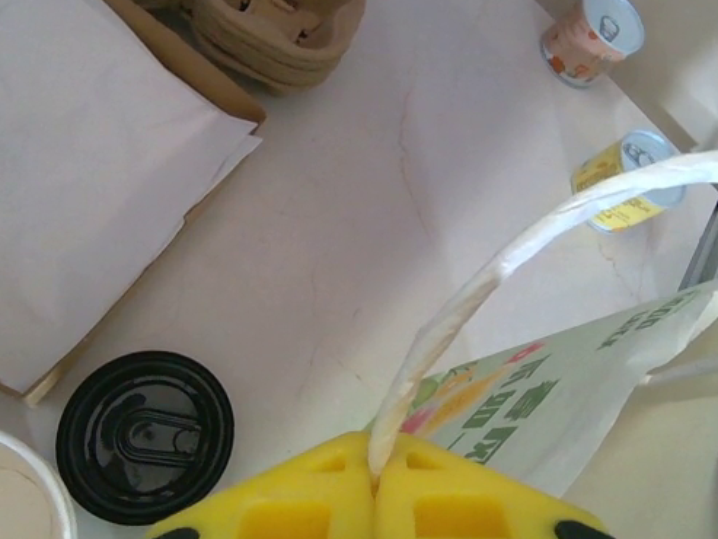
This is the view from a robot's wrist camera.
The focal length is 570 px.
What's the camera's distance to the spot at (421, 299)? 42.9 centimeters
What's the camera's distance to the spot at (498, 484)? 7.4 centimeters
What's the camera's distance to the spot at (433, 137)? 48.1 centimeters
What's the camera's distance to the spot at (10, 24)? 33.3 centimeters
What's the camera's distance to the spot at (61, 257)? 31.5 centimeters
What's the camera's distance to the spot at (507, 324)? 45.3 centimeters
